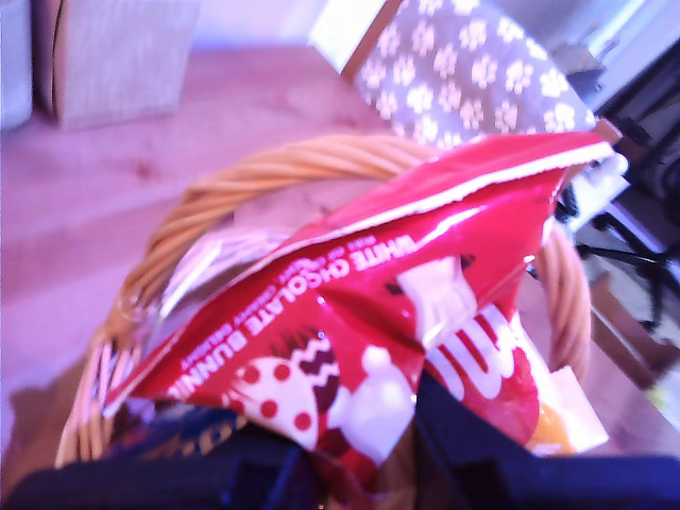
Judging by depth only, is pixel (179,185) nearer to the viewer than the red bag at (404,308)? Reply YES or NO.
NO
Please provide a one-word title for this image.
Candy
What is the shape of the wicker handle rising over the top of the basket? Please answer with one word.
Arched
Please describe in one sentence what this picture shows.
A dark gripper holds a red bag labelled as white chocolate above a wicker basket on a wooden surface, with a paw-print patterned item in the background.
